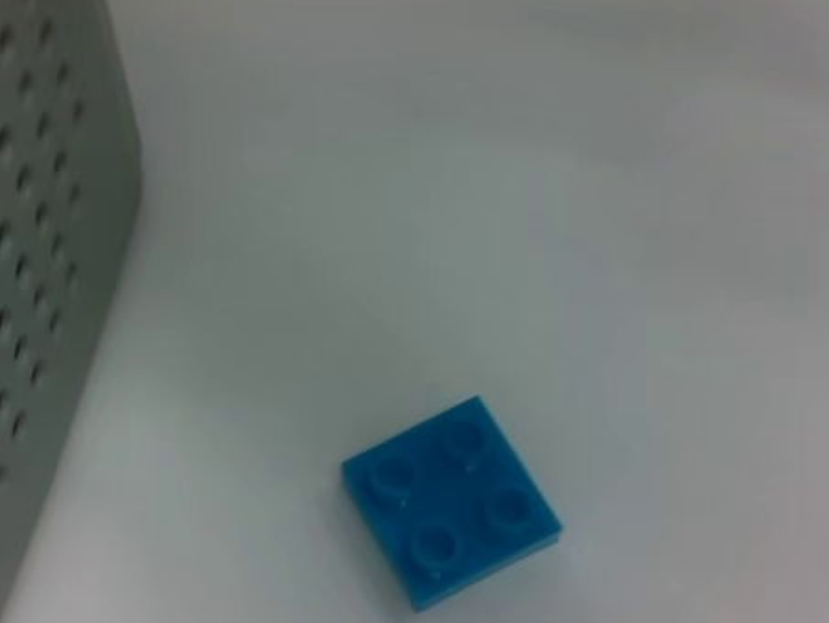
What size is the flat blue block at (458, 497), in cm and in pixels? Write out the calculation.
Actual size ≈ 3.2 cm
Edge pixels: (375, 540), (521, 465)
Size in the image = √((521 − 375)² + (540 − 465)²) = 164 px
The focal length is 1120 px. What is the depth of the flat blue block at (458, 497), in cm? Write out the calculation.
Depth = focal length × actual size ÷ size in the image = 1120 × 3.2 ÷ 164 = 21.9 cm
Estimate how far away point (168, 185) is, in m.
0.26
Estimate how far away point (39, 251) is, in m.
0.19
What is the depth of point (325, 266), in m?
0.25
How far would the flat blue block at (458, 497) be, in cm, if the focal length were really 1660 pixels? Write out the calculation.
Depth = focal length × actual size ÷ size in the image = 1660 × 3.2 ÷ 164 = 32.4 cm
